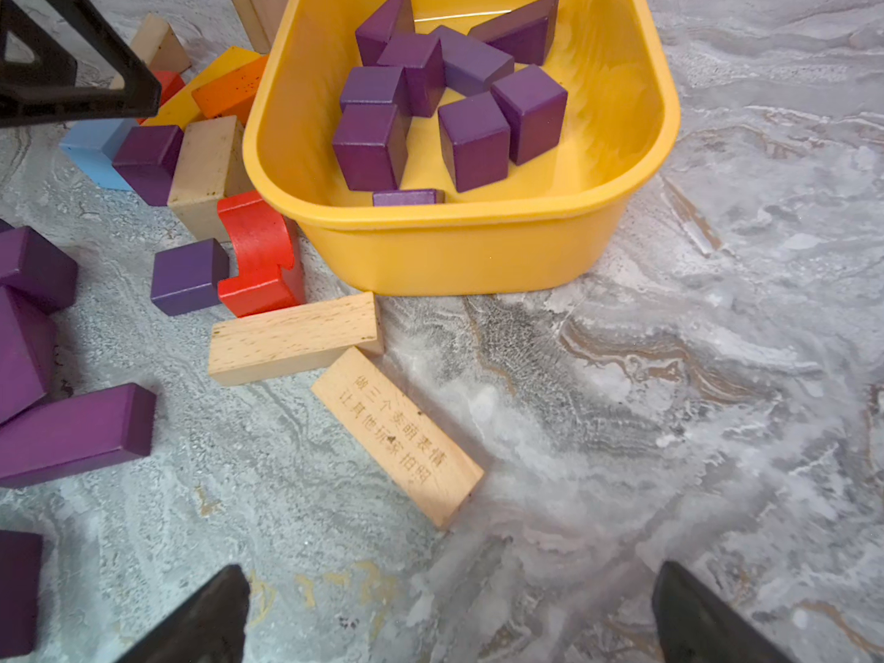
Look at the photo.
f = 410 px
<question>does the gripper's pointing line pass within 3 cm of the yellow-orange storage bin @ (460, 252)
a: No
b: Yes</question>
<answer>a</answer>
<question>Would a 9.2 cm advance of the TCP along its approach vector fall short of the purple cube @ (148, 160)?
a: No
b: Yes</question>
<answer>b</answer>
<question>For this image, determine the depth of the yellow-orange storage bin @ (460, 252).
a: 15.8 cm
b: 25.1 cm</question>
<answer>a</answer>
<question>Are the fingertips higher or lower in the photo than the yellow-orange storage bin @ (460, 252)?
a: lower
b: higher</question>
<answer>a</answer>
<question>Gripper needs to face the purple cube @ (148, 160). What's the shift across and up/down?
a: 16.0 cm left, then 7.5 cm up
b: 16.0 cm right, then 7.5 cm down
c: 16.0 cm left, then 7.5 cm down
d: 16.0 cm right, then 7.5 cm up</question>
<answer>a</answer>
